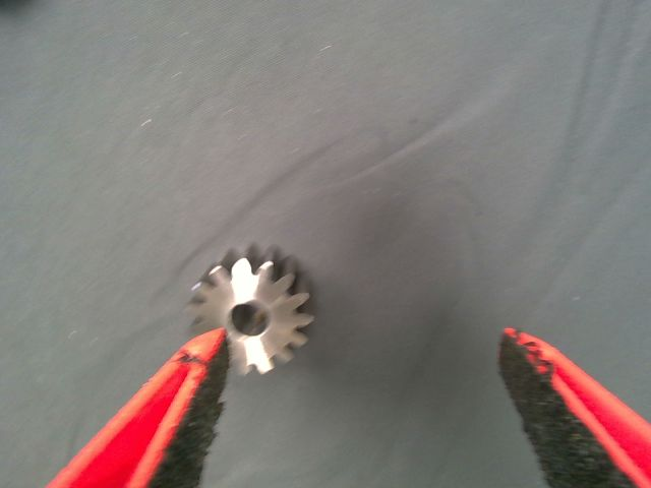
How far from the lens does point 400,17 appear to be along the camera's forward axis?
0.158 m

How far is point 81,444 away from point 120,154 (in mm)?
151

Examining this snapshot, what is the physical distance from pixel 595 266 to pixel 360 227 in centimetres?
11.9

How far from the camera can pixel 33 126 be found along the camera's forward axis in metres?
0.161

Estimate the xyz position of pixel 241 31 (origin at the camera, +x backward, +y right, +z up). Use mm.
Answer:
(-156, -36, 84)

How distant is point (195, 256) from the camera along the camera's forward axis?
0.179 metres

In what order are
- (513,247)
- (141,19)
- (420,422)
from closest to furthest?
(141,19) → (513,247) → (420,422)

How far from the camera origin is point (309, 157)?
170mm

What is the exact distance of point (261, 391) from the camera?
19.8cm

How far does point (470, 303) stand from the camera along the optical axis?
0.192 metres

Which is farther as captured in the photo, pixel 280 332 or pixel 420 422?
pixel 420 422

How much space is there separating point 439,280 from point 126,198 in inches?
5.83

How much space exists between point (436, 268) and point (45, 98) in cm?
18.4

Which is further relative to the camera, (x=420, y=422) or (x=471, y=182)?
(x=420, y=422)

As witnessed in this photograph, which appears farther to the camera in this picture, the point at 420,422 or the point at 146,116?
the point at 420,422

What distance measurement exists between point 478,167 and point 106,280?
0.178 m

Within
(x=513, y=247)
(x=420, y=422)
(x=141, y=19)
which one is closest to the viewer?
(x=141, y=19)

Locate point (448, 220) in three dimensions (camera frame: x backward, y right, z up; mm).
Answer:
(-181, 54, 9)

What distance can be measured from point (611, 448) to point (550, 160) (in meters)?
0.147

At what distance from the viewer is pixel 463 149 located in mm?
173

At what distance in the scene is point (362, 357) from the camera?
0.644 ft

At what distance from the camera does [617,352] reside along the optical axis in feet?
0.663

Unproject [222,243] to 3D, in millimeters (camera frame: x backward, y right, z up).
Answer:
(-178, -50, -2)
